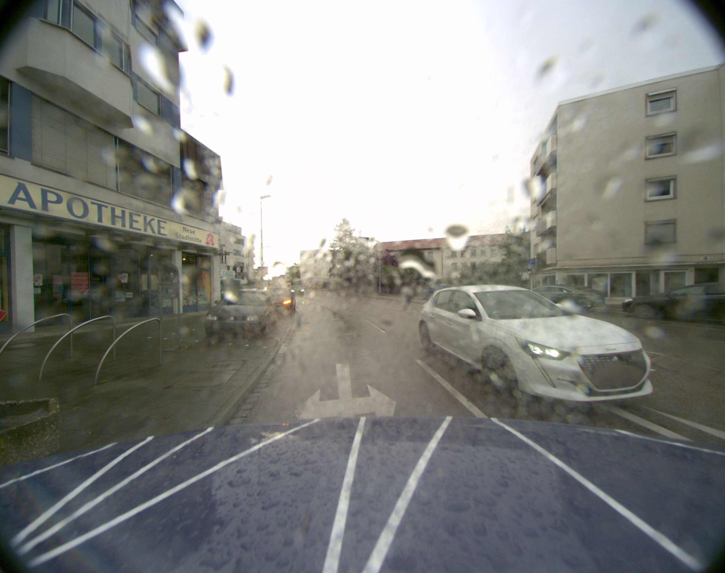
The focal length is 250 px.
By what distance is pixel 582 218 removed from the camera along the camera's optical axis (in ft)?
58.5

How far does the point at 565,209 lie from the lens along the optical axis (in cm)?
1822

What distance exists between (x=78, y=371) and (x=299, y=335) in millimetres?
5141

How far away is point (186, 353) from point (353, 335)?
14.8ft

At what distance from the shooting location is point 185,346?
6864mm

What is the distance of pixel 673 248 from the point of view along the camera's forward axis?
16.1 m

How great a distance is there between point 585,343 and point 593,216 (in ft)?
67.2

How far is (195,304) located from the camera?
13.4 meters

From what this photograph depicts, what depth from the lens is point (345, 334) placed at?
28.7 ft

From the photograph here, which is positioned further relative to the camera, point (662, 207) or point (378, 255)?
point (378, 255)

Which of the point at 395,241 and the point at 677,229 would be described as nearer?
the point at 677,229

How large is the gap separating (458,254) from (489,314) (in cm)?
5264

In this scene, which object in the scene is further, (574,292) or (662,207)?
(662,207)

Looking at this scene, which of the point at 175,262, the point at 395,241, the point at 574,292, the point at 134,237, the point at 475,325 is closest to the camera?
the point at 475,325

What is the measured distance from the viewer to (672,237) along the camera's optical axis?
52.9 feet

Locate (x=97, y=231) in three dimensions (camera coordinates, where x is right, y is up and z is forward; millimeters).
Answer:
(-9309, 2031, 8903)

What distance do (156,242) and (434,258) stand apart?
5123 centimetres

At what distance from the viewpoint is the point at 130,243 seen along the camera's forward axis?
9654mm

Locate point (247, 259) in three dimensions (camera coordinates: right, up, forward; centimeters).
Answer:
(-2963, 766, 6479)

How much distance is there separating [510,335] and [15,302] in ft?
40.1

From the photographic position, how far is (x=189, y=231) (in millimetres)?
12490

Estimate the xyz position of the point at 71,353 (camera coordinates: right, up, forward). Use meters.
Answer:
(-6.79, -1.49, 5.90)

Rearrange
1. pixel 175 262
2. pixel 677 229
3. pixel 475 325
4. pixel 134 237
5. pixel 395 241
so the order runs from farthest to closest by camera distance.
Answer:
pixel 395 241 → pixel 677 229 → pixel 175 262 → pixel 134 237 → pixel 475 325
